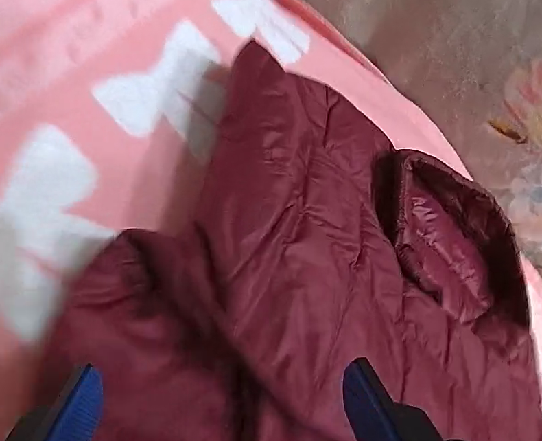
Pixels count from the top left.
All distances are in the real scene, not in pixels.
| measured distance pixel [140, 275] to pixel [423, 5] | 38.9 cm |
| pixel [423, 5] z distance from camera | 38.0 cm |
| closer one (pixel [32, 388], pixel [396, 97]) | pixel [32, 388] |
| pixel [138, 110] depth (from camera) | 23.1 cm |
| Euclidean distance pixel [16, 109] to pixel [138, 110] | 7.3 cm |
| true distance pixel [396, 97] to pixel [32, 388] | 45.7 cm |
| pixel [16, 109] depth value | 17.6 cm |
| pixel [28, 149] distance from viewpoint | 17.1 cm |
